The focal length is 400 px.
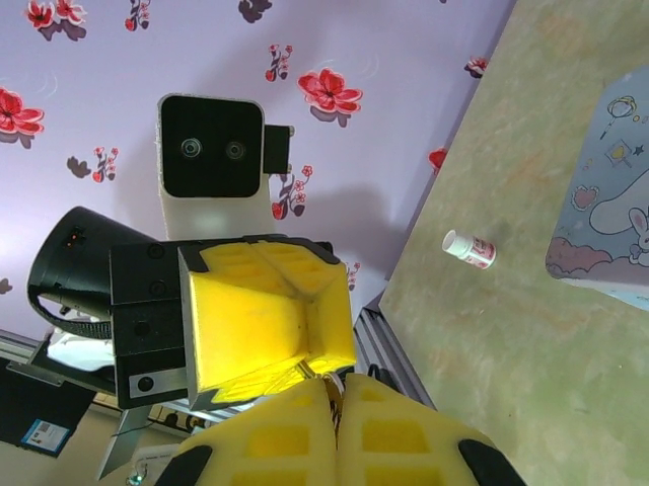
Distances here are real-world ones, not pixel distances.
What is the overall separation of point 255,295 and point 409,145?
686 millimetres

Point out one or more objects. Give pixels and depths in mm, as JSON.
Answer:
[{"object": "small white cylinder", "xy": [467, 248], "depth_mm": 415}, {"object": "thin silvery key", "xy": [334, 392], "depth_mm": 82}]

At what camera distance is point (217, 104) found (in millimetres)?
157

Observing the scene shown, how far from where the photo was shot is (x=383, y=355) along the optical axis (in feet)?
1.926

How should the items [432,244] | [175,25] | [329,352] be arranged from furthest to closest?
[175,25] > [432,244] > [329,352]

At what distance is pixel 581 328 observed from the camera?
0.934 ft

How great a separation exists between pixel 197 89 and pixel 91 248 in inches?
21.79

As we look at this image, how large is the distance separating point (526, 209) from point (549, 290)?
0.105 metres

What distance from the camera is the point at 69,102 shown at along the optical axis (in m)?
0.671

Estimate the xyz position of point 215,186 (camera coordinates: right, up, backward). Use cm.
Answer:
(-4.7, 2.4, -16.8)

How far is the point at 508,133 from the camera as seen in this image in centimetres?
49.3

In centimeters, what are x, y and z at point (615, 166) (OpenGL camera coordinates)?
(15.7, 4.2, -21.3)

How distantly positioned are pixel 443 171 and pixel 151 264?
57.8cm

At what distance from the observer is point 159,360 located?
161mm

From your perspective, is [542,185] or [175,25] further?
[175,25]

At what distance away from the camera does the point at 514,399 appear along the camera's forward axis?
321mm

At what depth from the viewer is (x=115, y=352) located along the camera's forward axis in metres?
0.152

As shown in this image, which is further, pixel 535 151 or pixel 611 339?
pixel 535 151
